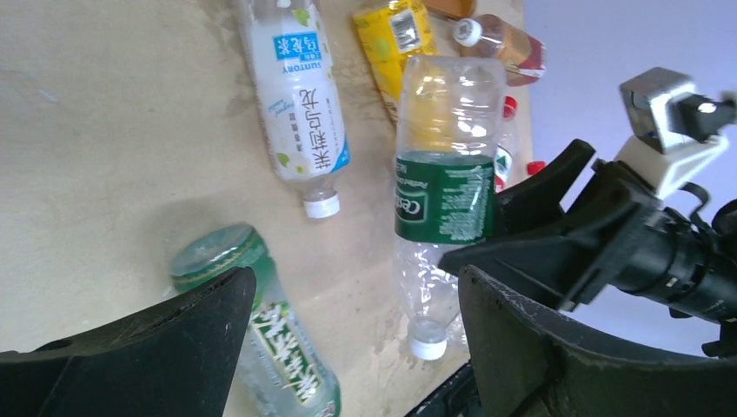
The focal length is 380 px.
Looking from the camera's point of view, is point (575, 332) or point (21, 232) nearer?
point (575, 332)

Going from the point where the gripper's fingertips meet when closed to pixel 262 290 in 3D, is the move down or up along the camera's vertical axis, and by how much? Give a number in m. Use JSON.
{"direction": "down", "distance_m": 0.029}

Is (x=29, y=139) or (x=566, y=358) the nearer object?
(x=566, y=358)

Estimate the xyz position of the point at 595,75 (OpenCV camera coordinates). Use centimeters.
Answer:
(37.7, -23.3, 62.9)

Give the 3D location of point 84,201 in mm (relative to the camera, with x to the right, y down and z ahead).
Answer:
(-180, -7, 231)

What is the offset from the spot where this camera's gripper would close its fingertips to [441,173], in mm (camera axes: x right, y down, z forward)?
(49, -48, 85)

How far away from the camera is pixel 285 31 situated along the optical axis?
26.2 centimetres

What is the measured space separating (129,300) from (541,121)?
27.77 inches

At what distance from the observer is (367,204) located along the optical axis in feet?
1.318

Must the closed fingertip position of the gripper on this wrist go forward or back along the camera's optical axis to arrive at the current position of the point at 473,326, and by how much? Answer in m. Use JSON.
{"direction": "back", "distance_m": 0.022}

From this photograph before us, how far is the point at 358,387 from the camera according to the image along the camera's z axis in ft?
1.312

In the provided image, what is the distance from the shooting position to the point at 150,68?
0.833 ft

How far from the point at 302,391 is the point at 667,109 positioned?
0.292 m

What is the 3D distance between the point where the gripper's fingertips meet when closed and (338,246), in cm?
22.8

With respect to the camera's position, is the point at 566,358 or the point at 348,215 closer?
the point at 566,358

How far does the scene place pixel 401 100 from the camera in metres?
0.235

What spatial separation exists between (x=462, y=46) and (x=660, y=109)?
339 mm

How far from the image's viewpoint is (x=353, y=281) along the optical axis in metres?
0.390

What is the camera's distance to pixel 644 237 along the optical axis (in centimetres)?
22.3

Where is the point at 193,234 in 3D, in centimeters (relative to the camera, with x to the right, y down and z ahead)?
(-13.4, 1.7, 27.7)

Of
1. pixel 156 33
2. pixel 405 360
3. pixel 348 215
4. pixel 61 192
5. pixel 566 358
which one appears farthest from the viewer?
pixel 405 360

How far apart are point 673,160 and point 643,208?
0.034m

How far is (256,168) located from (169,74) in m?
0.092

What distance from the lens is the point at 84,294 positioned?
9.13 inches

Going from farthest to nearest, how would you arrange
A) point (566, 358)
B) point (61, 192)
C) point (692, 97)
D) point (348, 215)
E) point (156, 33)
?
point (348, 215) > point (156, 33) > point (61, 192) > point (692, 97) > point (566, 358)

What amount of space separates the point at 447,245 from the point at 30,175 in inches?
9.96

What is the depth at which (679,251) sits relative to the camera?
9.10 inches
